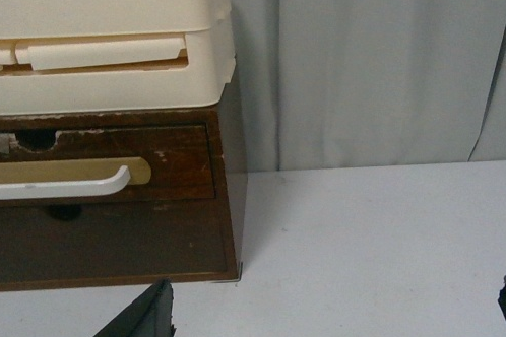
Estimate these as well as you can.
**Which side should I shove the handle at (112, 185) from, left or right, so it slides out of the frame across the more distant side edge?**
Left.

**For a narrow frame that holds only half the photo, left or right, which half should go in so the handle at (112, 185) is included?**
Left.

